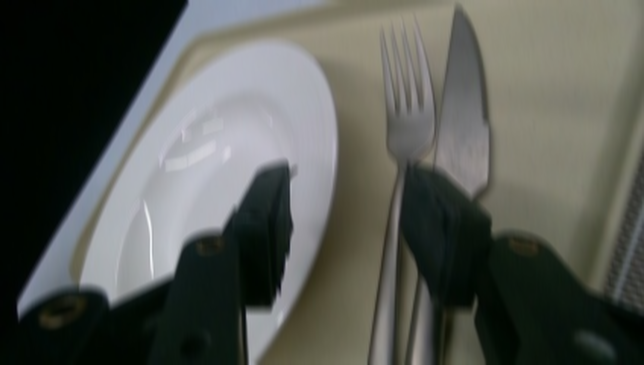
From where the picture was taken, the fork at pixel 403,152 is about 148 mm away.
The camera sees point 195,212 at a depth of 232 mm.
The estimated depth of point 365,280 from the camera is 135 mm.
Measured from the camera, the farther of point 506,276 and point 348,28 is point 348,28.
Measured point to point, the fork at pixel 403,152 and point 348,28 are 105 mm apart.
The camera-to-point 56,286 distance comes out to 338 mm.
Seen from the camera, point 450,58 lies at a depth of 150 mm.
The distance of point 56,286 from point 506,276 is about 423 mm.
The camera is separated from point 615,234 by 87 mm.
